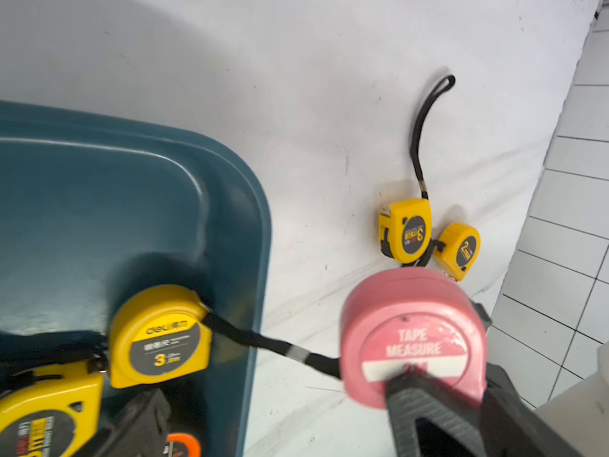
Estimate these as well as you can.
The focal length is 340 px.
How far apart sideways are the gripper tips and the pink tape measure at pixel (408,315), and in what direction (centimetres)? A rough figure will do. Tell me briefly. 4 centimeters to the right, more or less.
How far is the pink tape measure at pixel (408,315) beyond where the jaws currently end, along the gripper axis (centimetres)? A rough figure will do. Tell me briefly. Around 3 centimeters to go.
